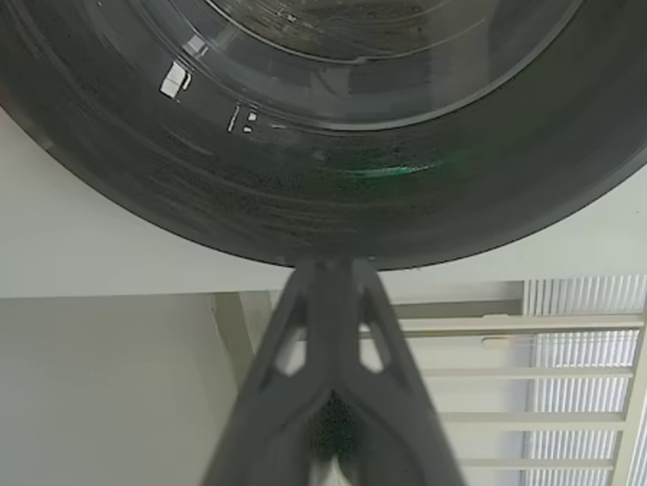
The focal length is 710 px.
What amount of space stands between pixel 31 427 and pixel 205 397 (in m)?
0.835

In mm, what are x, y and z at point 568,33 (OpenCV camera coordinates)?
(155, -131, 435)

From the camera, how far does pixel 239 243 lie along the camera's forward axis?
1.653 feet

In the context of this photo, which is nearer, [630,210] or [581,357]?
[630,210]

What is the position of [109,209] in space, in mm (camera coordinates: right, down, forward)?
(-166, -26, 554)

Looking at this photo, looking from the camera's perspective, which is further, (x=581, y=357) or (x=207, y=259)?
(x=581, y=357)

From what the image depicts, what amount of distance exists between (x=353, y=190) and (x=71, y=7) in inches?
8.46

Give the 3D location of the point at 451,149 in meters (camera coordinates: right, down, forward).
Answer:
(0.088, -0.063, 0.476)

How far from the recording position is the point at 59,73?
0.441 metres

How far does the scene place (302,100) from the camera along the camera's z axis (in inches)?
19.84

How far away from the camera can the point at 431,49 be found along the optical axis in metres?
0.471

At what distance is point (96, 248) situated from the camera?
0.578 metres

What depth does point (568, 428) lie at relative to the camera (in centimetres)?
205.9

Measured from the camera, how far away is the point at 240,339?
1.846 m

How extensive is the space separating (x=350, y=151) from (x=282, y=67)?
0.080m

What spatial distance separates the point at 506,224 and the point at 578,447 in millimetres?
1887

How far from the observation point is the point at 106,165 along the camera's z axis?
47.3cm

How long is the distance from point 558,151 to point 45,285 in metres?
0.428

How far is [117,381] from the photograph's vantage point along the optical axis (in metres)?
1.244

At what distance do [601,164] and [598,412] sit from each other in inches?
69.79
